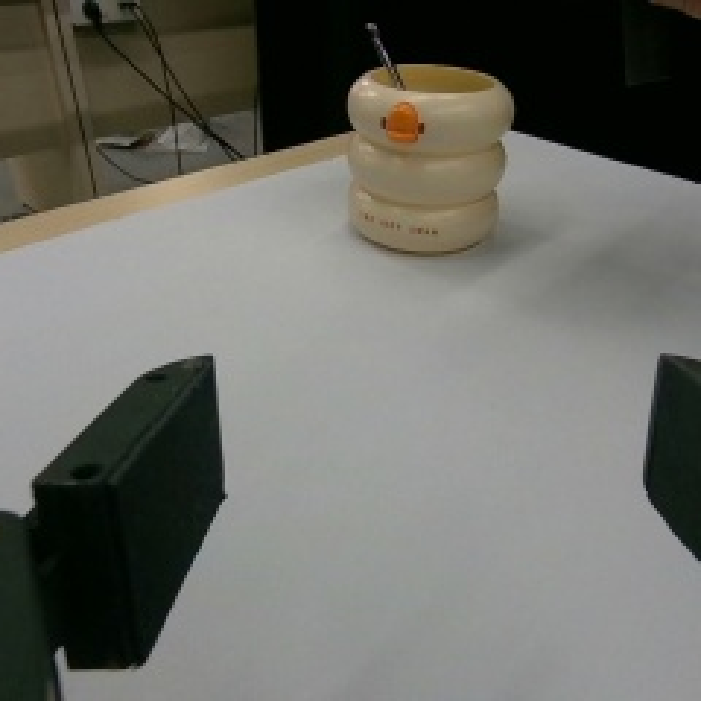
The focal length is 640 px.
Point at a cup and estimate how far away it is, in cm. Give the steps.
Location: (424, 153)
Endpoints: (349, 159), (506, 159)
Span in the image = 506 − 349 = 157 px
True span ≈ 9.8 cm
Distance from the camera = focal length × true span / span in the image = 640 × 9.8 / 157 = 39.9 cm
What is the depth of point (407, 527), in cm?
23.5
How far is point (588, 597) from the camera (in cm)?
21.4
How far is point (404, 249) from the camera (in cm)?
40.5
